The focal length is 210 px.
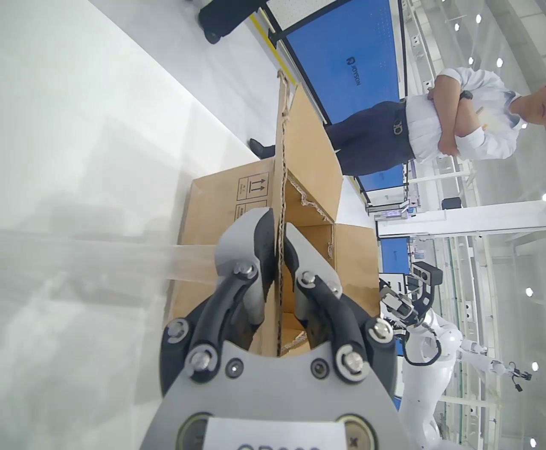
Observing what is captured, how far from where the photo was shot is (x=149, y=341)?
0.27m

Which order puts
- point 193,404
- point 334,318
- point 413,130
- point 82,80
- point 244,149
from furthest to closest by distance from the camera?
point 413,130 > point 244,149 > point 82,80 > point 334,318 > point 193,404

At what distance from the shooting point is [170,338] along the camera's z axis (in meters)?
0.07

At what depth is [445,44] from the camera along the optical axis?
3781 millimetres

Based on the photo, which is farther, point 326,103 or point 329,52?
point 326,103

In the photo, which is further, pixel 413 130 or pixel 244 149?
pixel 413 130

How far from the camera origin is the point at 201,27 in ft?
3.86

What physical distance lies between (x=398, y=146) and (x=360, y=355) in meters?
1.20

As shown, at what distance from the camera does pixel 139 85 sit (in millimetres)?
287

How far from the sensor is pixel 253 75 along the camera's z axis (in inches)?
64.15

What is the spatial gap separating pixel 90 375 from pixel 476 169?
6.31m

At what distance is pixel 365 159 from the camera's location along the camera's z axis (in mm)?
1120

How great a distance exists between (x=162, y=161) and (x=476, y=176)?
20.173 feet

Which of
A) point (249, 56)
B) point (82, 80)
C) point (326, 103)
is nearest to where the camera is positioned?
point (82, 80)

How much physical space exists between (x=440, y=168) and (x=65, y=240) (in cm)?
612.9

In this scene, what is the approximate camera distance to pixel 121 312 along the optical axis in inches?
9.75

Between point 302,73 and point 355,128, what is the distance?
67.27 inches

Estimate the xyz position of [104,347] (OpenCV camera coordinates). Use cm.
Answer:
(-20.8, 14.6, 22.8)

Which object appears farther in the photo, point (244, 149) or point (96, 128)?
point (244, 149)

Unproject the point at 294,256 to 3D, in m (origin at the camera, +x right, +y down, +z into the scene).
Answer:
(0.008, 0.016, 0.103)

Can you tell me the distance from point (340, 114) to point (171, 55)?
2.41m

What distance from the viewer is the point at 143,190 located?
0.28 metres

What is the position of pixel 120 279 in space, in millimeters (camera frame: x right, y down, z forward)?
(-201, 69, 251)
